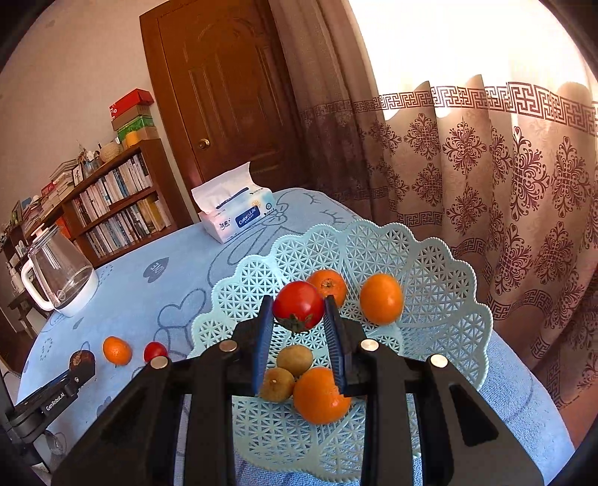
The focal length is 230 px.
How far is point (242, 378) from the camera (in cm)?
6.5
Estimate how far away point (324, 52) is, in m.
0.695
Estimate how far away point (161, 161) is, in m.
1.091
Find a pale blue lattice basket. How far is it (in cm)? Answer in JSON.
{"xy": [443, 319], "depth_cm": 14.1}
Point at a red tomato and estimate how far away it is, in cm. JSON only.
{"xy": [298, 309], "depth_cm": 10.8}
